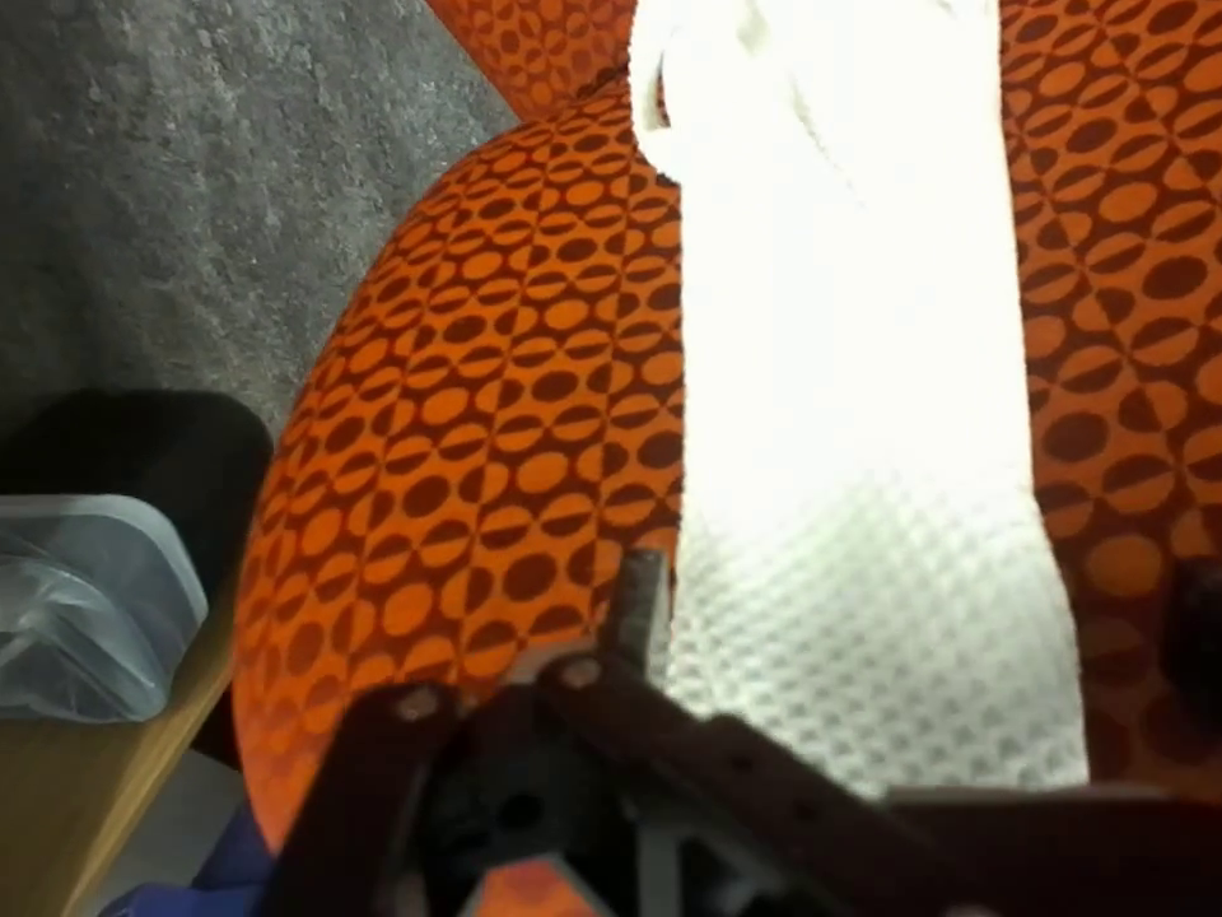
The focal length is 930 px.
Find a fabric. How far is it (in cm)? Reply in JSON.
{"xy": [859, 381], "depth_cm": 19.6}
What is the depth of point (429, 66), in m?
1.065
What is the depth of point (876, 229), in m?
0.210
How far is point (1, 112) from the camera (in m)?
1.144
